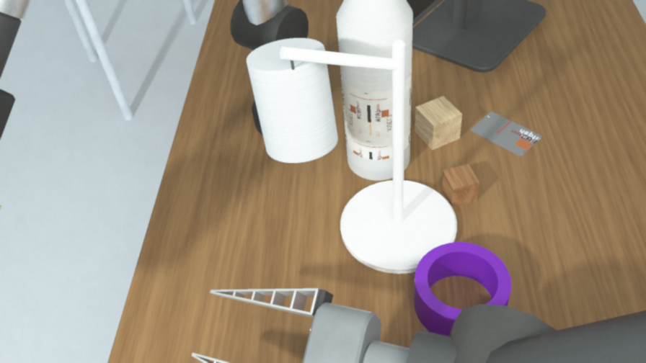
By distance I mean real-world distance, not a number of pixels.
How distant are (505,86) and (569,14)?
9.28 inches

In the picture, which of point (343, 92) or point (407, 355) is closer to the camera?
point (407, 355)

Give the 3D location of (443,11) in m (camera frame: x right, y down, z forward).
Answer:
(0.214, -0.302, 1.128)

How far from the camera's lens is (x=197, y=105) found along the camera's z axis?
3.342 ft

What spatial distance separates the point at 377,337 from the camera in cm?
59.7

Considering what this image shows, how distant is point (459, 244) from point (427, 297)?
0.270 feet

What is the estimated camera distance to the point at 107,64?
1834 millimetres

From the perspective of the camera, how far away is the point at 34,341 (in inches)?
57.63

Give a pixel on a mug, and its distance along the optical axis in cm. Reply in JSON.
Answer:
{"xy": [293, 102], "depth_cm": 61.7}

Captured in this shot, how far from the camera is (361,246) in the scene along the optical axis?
0.78 meters

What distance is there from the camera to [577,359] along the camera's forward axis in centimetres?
41.3

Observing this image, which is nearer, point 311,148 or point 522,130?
point 311,148

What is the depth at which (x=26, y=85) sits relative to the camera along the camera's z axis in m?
2.16

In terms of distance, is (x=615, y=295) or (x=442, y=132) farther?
(x=442, y=132)

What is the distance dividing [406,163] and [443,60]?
0.26m

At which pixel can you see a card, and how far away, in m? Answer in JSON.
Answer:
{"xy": [506, 133], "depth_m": 0.914}

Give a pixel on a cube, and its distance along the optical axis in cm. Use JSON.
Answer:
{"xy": [460, 185], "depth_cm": 80.7}

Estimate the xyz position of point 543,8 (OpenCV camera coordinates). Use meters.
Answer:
(0.385, -0.302, 1.108)

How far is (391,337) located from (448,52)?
0.53 m

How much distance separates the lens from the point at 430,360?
52.4 centimetres
